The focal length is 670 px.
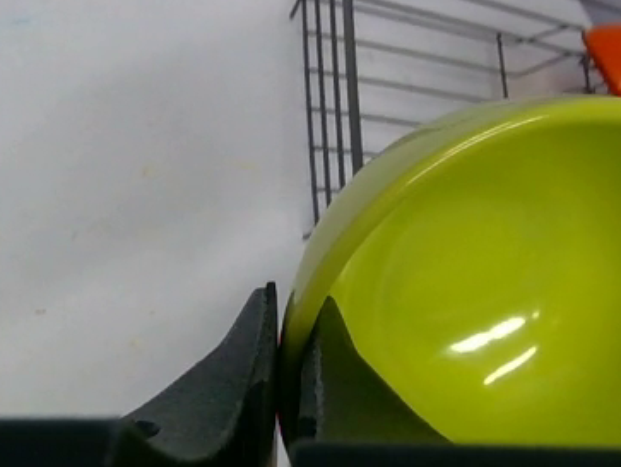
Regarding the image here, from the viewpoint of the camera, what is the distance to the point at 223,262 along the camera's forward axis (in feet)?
1.455

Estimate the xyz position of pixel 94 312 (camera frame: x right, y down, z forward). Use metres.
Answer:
(-0.127, 0.047, 0.400)

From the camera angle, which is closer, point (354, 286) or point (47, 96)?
point (354, 286)

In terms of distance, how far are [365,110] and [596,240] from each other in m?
0.370

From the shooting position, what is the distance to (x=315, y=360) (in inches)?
4.08

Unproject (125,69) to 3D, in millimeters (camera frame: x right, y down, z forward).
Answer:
(-122, -108, 443)

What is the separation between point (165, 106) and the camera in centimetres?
45.1

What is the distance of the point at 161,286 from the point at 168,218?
0.147 feet

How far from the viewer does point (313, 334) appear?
116mm

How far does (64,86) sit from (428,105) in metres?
0.285

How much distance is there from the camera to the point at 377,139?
1.710ft

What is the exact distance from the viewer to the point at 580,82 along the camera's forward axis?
2.100 ft

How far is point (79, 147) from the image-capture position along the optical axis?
41.8 cm

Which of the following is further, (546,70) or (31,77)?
(546,70)

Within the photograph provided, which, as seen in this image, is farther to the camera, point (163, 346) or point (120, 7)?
point (120, 7)

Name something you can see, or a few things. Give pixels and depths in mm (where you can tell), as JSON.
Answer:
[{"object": "dish rack", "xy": [346, 53]}, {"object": "lime green bowl", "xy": [553, 276], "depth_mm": 176}]

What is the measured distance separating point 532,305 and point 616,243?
27mm

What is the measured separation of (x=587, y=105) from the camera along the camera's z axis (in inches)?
4.51
